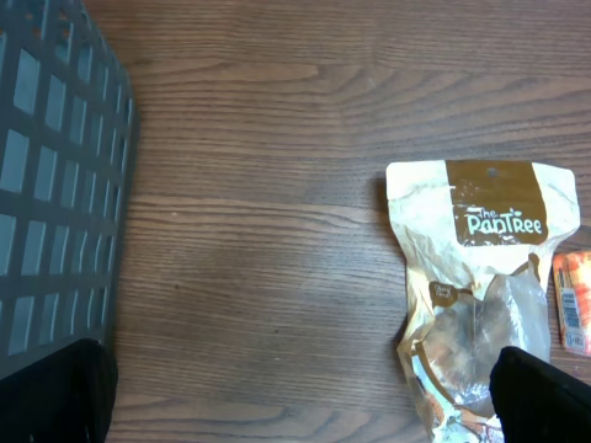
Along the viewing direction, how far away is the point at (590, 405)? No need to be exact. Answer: 65 mm.
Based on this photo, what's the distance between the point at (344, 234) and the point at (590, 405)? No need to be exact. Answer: 264 mm.
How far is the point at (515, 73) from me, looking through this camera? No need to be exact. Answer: 340 mm.
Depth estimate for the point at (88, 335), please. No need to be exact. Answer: 274 mm.
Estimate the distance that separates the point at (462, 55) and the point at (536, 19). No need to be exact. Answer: 75 mm.
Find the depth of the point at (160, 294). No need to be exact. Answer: 328 mm.
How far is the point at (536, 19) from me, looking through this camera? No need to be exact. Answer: 346 mm.
